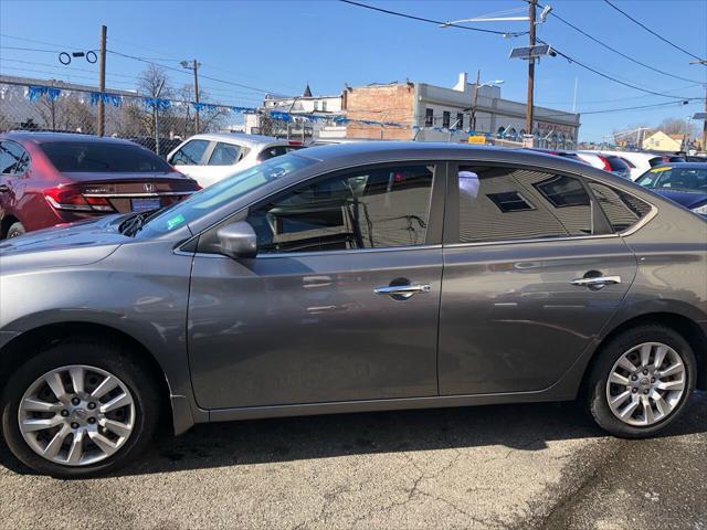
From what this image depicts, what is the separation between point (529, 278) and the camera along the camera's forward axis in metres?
3.19

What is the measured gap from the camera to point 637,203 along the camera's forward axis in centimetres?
350

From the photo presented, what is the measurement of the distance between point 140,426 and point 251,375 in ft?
1.99

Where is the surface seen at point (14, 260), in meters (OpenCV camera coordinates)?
(-1.66, -0.02, 2.83)

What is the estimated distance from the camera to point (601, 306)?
3.28 m

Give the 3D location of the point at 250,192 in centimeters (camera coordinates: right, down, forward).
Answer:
(-55, -39, 308)

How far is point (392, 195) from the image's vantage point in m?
3.19

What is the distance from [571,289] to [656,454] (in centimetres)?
115

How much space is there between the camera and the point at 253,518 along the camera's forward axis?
2684 mm

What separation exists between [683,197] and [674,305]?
5888 millimetres

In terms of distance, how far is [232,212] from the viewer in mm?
2984

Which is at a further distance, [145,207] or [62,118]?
[62,118]

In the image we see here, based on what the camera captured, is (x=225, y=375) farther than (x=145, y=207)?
No

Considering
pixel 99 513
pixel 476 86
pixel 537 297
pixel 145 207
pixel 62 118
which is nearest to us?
pixel 99 513

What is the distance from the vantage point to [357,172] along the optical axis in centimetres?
317

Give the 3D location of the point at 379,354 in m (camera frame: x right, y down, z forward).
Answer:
(0.14, 0.47, 3.05)

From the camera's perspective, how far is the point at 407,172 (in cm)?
323

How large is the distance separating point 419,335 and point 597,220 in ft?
4.29

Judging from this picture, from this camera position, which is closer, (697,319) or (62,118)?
(697,319)

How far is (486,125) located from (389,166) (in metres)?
56.9

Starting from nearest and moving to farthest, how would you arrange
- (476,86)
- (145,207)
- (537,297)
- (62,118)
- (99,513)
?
(99,513)
(537,297)
(145,207)
(62,118)
(476,86)

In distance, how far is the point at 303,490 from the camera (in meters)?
2.92

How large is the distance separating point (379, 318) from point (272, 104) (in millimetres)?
64850
